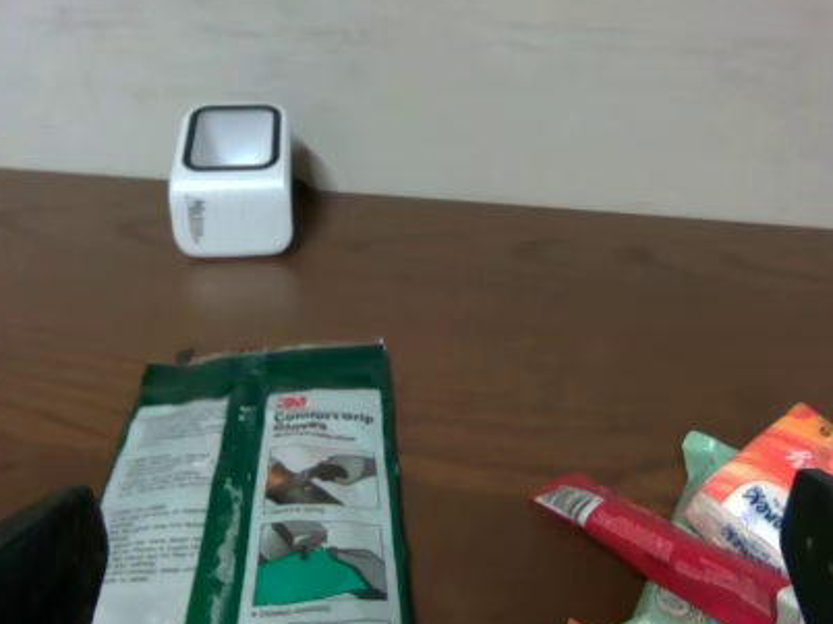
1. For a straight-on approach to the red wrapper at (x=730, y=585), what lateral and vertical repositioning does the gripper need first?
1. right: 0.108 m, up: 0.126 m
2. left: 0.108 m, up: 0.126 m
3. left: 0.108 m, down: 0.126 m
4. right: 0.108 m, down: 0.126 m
4. right: 0.108 m, down: 0.126 m
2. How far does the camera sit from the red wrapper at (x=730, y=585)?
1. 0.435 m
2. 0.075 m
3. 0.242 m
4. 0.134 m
3. 0.242 m
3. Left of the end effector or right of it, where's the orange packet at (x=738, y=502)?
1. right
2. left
1. right
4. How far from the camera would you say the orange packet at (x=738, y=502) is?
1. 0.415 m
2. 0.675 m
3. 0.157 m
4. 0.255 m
4. 0.255 m
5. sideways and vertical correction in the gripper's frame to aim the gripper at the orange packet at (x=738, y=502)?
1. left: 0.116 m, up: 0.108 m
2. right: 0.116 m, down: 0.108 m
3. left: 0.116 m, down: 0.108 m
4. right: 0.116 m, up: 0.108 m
2. right: 0.116 m, down: 0.108 m
